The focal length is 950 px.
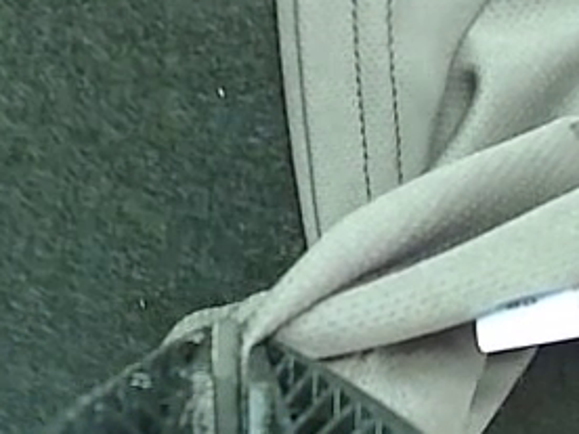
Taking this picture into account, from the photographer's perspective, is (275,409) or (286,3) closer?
(275,409)

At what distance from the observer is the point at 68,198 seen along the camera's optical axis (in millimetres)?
191

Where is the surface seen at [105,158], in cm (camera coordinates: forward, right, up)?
(18.8, -3.6, 1.2)

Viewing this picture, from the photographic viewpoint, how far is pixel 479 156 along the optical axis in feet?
0.493

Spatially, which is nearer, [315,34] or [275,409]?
[275,409]

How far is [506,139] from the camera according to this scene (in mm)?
151

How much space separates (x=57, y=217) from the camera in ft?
0.630

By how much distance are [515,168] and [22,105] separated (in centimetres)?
9.6

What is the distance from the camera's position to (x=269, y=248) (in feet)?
0.625

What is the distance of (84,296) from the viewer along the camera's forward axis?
19.6 centimetres

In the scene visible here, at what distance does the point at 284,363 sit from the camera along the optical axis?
0.413ft

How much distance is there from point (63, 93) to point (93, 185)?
19mm

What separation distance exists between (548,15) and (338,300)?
0.205 ft

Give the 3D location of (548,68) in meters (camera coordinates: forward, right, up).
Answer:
(0.159, 0.044, 0.025)

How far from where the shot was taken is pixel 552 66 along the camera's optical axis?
15.8cm

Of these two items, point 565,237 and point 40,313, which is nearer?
point 565,237

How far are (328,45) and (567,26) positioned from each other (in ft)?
0.139

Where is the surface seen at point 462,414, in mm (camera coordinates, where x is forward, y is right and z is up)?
(167, 30, -35)

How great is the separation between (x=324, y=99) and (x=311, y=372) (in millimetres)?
69

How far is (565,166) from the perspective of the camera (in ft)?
0.497

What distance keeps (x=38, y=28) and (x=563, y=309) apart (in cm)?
10.9
